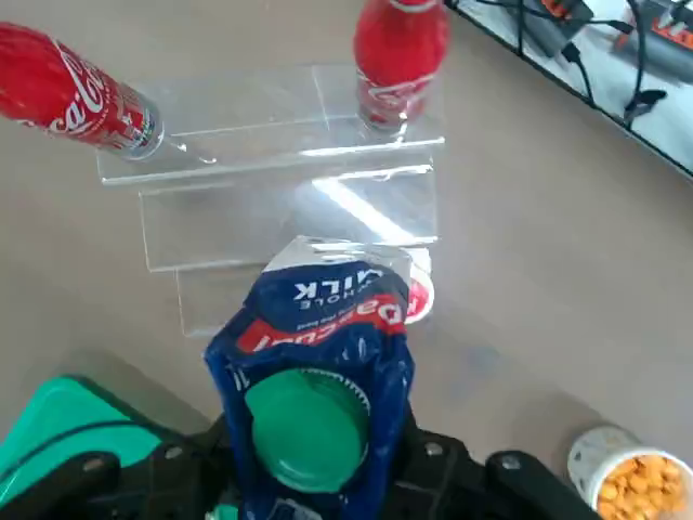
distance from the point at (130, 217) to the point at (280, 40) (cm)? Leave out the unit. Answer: 27.5
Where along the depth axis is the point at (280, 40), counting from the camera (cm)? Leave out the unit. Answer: 48.1
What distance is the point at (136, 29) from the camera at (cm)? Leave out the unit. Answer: 48.4
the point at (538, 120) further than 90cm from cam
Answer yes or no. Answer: No
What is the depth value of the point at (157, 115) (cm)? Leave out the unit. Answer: 33.4
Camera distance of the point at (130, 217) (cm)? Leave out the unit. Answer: 50.3
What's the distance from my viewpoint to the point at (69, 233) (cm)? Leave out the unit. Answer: 50.7
